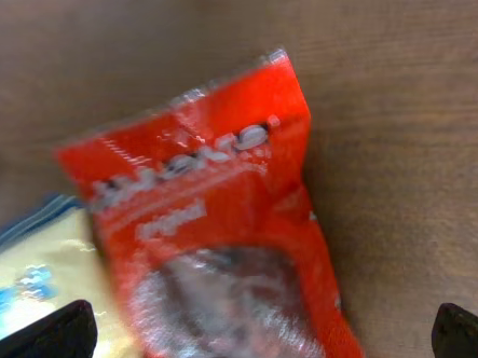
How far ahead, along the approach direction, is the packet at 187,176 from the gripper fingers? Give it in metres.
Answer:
0.060 metres
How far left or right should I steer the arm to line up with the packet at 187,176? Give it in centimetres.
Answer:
3.1 centimetres left
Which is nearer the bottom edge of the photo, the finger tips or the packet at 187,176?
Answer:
the finger tips
